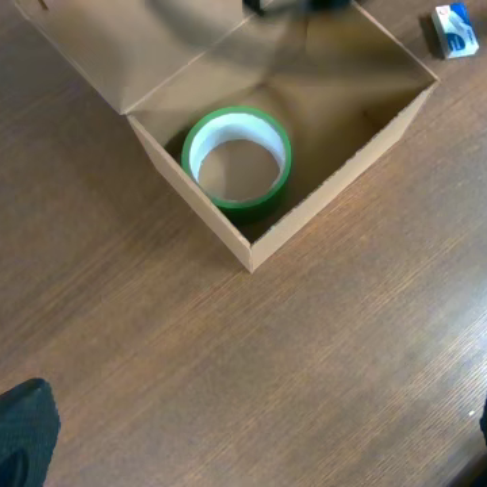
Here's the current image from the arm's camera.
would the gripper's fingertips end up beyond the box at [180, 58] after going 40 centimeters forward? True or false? True
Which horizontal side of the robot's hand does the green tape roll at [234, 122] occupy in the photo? Left
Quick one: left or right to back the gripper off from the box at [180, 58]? Right
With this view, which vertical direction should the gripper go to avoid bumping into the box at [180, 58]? Down
